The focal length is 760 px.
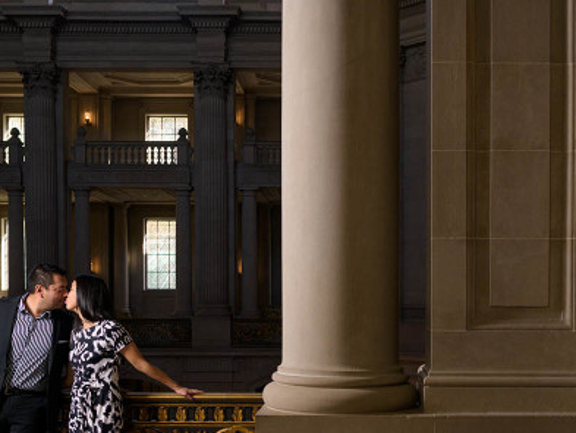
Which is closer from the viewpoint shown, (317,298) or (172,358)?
(317,298)

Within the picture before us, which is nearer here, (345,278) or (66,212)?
(345,278)

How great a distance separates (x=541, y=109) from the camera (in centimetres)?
421

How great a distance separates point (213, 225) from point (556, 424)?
2047 cm

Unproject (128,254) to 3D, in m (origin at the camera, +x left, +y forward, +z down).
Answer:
(6.07, 31.38, 1.51)

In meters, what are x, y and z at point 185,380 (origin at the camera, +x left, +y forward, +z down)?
(2.90, 23.13, 4.82)

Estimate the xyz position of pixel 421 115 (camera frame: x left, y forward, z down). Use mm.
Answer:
(-3306, 18593, -2501)

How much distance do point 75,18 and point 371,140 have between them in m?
22.6

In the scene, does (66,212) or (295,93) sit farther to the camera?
(66,212)

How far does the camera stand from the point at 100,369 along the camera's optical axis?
5246 mm

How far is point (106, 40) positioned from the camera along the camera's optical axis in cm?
2510

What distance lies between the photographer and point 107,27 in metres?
25.0

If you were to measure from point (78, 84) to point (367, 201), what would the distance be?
26.5 meters

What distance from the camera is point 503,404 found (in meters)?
4.17

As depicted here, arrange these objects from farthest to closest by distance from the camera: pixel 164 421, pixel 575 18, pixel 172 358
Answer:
pixel 172 358 > pixel 164 421 > pixel 575 18

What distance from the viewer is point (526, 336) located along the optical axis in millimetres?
4204

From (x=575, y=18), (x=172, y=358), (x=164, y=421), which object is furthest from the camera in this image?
(x=172, y=358)

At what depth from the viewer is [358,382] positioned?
4.22 metres

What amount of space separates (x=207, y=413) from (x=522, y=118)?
2.95 metres

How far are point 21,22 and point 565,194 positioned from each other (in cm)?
2385

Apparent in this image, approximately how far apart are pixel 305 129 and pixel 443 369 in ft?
5.14

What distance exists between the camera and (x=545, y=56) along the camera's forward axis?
4.20 meters

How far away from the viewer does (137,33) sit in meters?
25.1
